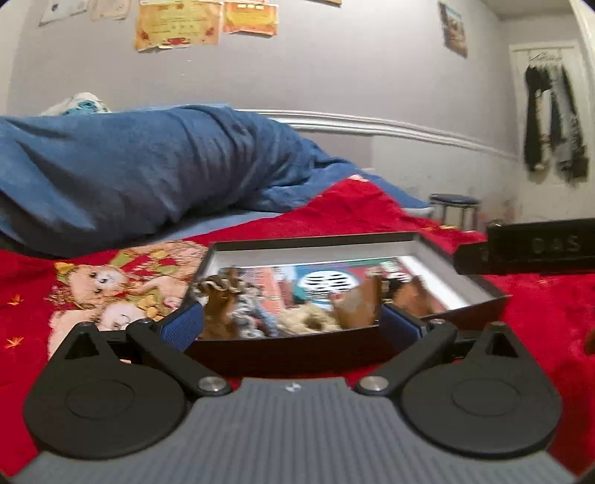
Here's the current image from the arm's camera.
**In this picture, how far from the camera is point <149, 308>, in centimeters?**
27.8 centimeters

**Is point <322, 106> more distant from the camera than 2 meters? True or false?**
false

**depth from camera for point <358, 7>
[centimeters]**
110.3 centimeters

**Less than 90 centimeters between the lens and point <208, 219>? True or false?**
true

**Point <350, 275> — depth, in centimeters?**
35.1 centimeters

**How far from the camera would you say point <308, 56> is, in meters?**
1.100 meters

